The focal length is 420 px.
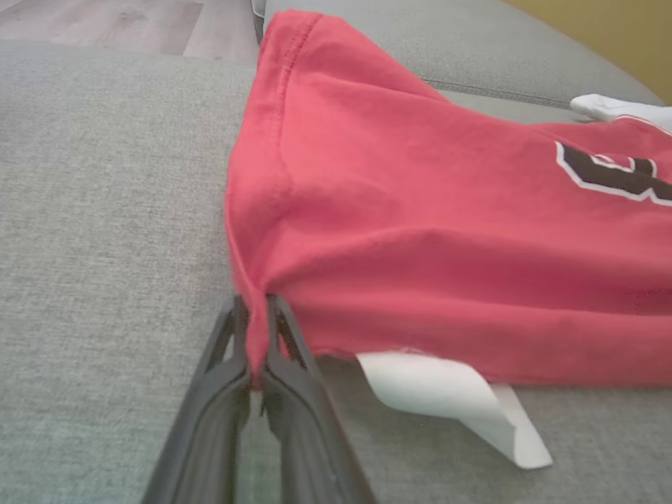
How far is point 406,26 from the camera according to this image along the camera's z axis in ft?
2.009

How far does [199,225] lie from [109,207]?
1.39 inches

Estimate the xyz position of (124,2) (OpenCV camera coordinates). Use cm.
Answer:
(-92.7, -112.0, 175.1)

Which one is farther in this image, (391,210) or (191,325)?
(391,210)

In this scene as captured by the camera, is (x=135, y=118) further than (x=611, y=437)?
Yes

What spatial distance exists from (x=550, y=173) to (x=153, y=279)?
0.181 m

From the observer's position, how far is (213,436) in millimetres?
63

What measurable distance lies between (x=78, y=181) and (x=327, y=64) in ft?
0.451

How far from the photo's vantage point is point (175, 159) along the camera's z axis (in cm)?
18.2

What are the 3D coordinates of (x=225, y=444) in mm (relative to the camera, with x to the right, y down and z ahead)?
(-17, 31, 63)

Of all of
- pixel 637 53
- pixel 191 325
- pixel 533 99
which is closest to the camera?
pixel 191 325

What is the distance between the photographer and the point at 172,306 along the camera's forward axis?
0.123 metres

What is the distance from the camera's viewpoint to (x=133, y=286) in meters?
0.125

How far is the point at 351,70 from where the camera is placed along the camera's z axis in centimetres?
22.5

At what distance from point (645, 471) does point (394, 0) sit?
2.533 ft

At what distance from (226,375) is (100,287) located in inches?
2.84

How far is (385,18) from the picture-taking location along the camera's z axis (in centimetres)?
63.6

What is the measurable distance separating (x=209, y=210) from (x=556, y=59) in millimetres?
656

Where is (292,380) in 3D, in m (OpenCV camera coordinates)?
(-0.008, 0.024, 0.076)

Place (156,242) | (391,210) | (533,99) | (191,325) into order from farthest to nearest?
(533,99) > (391,210) > (156,242) > (191,325)

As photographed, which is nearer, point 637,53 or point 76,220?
point 76,220

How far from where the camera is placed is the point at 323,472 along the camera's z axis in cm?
6.1

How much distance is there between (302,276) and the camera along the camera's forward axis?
12.7 cm
